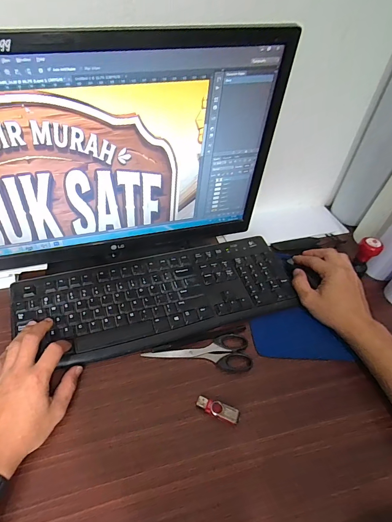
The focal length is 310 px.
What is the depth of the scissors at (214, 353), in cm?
44.7
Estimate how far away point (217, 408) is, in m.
0.386
